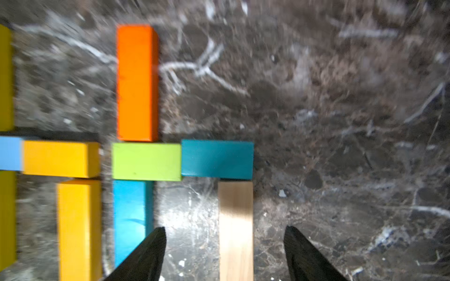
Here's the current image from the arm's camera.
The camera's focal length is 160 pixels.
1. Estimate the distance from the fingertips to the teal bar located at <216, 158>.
0.055 metres
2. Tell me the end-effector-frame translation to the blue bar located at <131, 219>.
0.081 metres left, 0.029 metres down, 0.034 metres forward
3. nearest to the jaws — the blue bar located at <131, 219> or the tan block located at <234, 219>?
The tan block
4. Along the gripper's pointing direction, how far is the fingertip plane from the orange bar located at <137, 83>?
0.077 metres
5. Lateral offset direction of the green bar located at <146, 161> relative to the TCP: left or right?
Left
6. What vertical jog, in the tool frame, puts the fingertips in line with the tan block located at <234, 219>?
0.027 metres down
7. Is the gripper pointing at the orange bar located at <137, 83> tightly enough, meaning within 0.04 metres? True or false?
False
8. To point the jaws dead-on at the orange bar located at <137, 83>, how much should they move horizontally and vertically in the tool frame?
0.073 metres left, 0.072 metres up
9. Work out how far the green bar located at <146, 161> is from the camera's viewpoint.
0.135 metres
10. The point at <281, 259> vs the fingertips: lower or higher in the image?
Lower
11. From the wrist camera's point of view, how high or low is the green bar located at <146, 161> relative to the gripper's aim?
0.015 metres up
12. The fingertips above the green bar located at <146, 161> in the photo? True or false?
False
